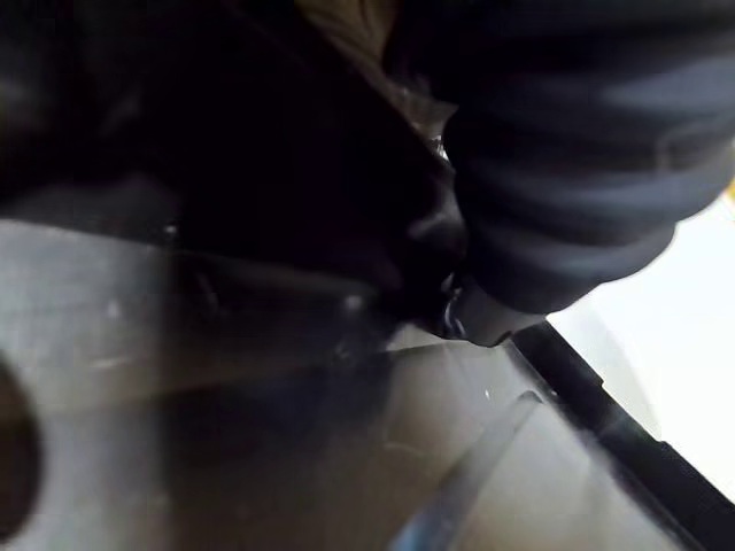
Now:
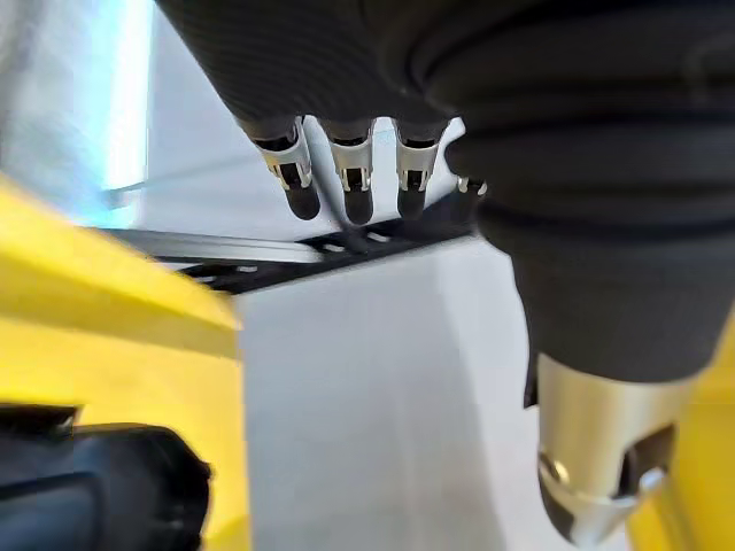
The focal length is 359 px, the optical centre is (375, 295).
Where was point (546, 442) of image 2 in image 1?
on the gripper
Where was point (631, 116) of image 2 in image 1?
on the gripper
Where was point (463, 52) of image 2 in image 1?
on the gripper
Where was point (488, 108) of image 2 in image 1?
on the gripper
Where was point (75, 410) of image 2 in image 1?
moved
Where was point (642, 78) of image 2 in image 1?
on the gripper
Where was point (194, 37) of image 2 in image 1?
on the gripper
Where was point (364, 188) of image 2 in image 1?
moved
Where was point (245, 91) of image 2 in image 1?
on the gripper
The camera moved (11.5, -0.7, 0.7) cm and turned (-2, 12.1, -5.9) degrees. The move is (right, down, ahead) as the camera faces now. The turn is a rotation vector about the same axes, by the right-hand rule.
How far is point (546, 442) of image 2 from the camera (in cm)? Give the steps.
In image 1: it moves with the camera, so can't triangulate
Depth by eye: about 8.4 cm
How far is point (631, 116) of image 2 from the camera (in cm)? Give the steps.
In image 1: it moves with the camera, so can't triangulate
Depth by eye: about 4.7 cm
